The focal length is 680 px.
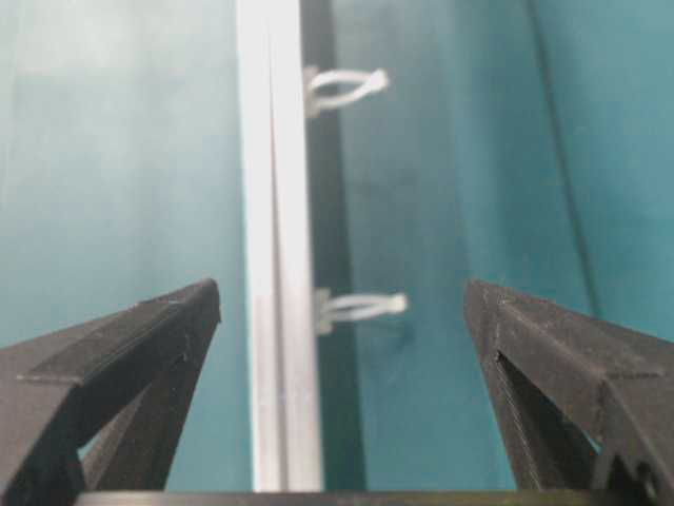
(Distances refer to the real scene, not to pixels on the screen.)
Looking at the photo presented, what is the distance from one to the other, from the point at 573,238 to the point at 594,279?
26mm

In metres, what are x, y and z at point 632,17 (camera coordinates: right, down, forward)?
(0.193, -0.159, 0.441)

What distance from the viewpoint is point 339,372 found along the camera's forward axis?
370 millimetres

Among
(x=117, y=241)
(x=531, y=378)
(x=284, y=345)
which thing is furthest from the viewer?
(x=117, y=241)

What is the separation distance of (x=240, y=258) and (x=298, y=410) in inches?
4.18

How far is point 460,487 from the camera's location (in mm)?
351

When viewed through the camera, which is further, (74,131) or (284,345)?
(74,131)

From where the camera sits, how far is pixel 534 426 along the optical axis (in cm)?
12.2

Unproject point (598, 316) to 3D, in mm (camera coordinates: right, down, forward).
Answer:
(147, 30, 379)

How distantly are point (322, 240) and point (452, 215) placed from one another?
77 mm

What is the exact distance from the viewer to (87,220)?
399 mm

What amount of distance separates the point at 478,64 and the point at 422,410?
0.219 metres

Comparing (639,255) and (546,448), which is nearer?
(546,448)

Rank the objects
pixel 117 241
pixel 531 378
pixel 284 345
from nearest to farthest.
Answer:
pixel 531 378 → pixel 284 345 → pixel 117 241

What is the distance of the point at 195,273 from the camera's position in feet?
1.275

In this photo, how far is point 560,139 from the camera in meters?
0.414

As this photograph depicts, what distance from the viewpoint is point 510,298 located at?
0.130m

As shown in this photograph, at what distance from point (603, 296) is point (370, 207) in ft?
0.462

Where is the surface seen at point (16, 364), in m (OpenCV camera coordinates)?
(-0.044, 0.014, 0.096)

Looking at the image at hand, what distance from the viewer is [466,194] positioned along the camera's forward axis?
403 mm

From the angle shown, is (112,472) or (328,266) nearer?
(112,472)

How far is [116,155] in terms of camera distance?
0.412 metres
